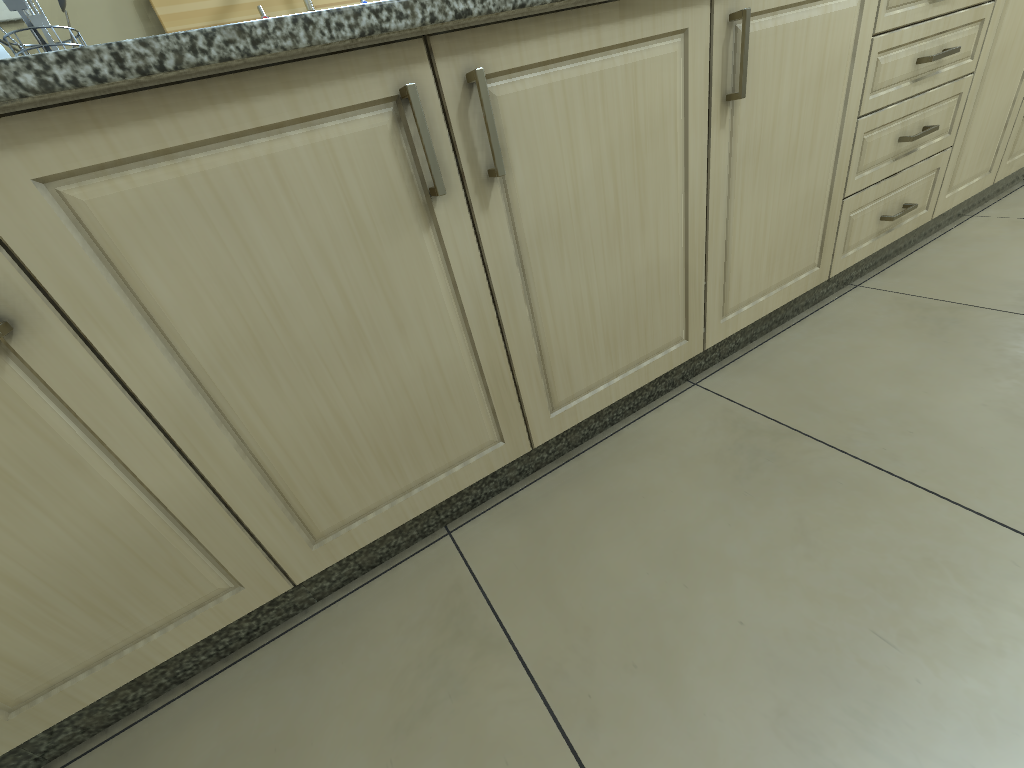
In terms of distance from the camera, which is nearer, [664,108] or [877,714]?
[877,714]

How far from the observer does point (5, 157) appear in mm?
442

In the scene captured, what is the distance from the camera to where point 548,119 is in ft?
2.318

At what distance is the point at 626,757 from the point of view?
1.899ft

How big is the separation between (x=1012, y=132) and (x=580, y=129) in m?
1.980

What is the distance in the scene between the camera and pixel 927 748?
52.4 centimetres

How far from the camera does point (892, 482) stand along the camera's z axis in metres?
0.827

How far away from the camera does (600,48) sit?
0.704m

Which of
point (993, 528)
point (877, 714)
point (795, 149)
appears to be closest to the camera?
point (877, 714)

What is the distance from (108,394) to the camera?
1.832 feet

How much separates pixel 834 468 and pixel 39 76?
1306mm

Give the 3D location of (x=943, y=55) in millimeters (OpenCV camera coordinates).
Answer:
(1132, -861, 1119)

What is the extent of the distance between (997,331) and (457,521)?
147.5cm

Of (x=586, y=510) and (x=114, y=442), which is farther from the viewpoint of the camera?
(x=586, y=510)

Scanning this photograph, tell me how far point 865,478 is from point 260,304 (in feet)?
3.696

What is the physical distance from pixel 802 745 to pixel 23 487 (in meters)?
1.061

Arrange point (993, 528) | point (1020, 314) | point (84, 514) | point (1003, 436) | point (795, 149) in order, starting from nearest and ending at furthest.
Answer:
point (84, 514) → point (993, 528) → point (1003, 436) → point (795, 149) → point (1020, 314)

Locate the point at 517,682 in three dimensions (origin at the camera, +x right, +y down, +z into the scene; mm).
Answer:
(9, 478, 684)

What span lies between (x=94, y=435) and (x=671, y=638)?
89.1 cm

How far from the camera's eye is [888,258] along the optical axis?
5.082 ft

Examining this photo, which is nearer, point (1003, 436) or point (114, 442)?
point (114, 442)

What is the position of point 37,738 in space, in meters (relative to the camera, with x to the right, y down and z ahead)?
(-0.796, 0.595, 0.716)

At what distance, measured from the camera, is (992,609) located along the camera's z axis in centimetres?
62.5
